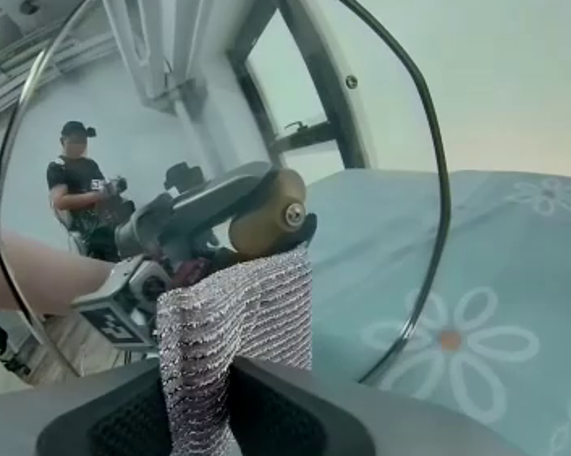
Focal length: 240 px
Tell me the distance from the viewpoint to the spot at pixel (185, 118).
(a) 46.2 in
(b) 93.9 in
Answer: (b) 93.9 in
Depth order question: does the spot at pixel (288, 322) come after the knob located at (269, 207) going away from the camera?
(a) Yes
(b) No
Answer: (b) No
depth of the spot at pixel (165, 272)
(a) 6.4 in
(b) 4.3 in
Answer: (a) 6.4 in
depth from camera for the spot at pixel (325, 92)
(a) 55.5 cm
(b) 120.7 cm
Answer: (b) 120.7 cm
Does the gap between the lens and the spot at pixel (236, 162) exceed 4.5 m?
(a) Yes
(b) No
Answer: (b) No
